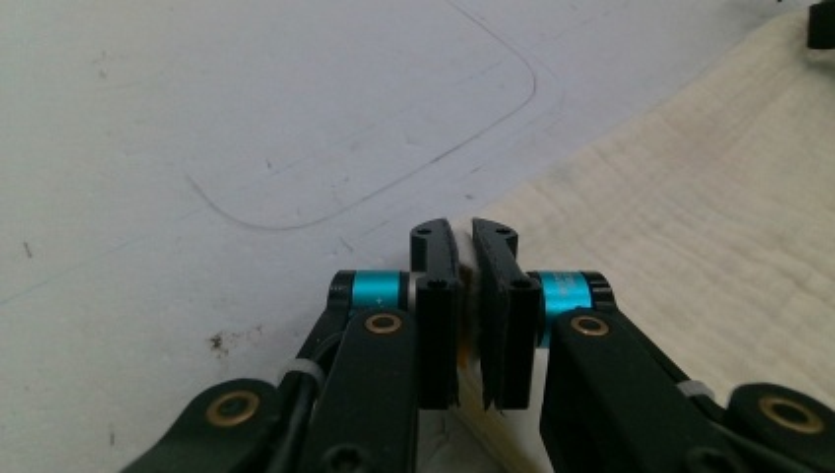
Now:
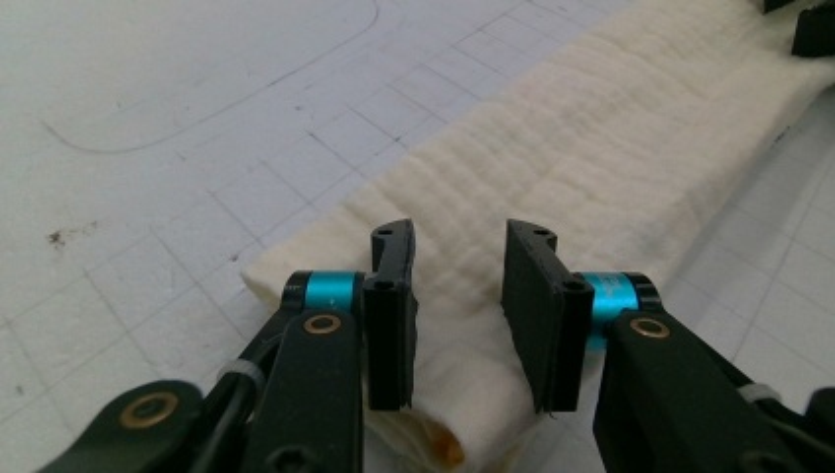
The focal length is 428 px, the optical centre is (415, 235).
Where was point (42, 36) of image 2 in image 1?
[180, 62]
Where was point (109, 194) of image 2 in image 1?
[271, 287]
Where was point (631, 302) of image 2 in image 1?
on the gripper
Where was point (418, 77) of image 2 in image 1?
[591, 174]
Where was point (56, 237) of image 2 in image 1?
[217, 341]
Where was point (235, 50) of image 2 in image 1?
[390, 108]
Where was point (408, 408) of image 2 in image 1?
on the gripper
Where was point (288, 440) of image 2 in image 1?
on the gripper
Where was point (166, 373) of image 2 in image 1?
out of view
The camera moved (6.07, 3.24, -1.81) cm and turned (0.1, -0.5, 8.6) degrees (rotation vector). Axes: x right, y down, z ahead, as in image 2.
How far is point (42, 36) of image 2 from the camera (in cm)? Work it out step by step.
In image 1: (180, 62)
Lens distortion: small
Corrected for the turn = (180, 62) rotated by (-0.1, 0.5, -8.6) degrees = (162, 100)
Shift in x = 162 − 42 = 120 px
Pixels from centre = 162 − 415 = -253 px
Depth = (focal length × move right − pixels from centre × move ahead) ÷ shift = (428 × 6.07 − (-253) × (-1.81)) ÷ 120 = (2597.96 − 457.93) ÷ 120 = 2140.03 ÷ 120 = 17.8 cm
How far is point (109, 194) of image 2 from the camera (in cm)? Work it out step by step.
In image 1: (271, 287)
Lens distortion: small
Corrected for the turn = (271, 287) rotated by (-0.1, 0.5, -8.6) degrees = (285, 308)
Shift in x = 285 − 109 = 176 px
Pixels from centre = 285 − 415 = -130 px
Depth = (focal length × move right − pixels from centre × move ahead) ÷ shift = (428 × 6.07 − (-130) × (-1.81)) ÷ 176 = (2597.96 − 235.3) ÷ 176 = 2362.66 ÷ 176 = 13.4 cm
